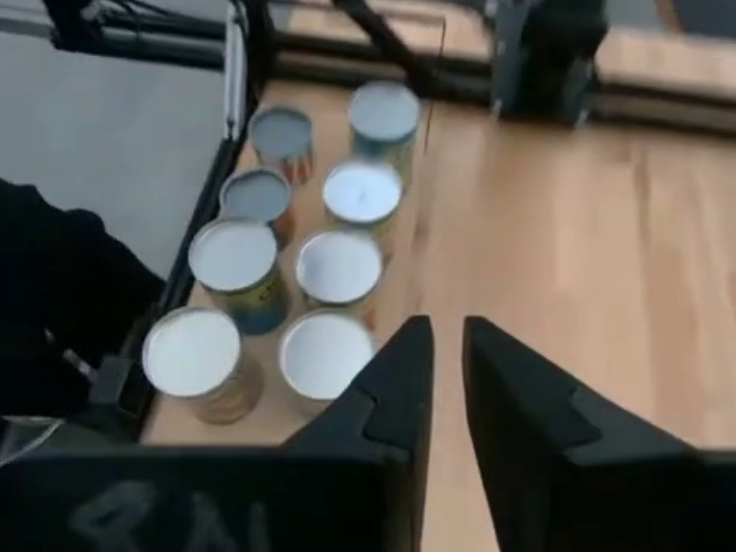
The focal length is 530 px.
Input: If I poke the right side of the white-topped can at 363,189, as seen in the image, does it move closer to the pineapple-labelled can at 235,267?
A. no
B. yes
Output: B. yes
Input: If you're looking at the pineapple-labelled can at 235,267 in the image and want to look at the white-topped can at 363,189 next, which way do you shift your gaze, left or right?
A. right
B. left
Output: A. right
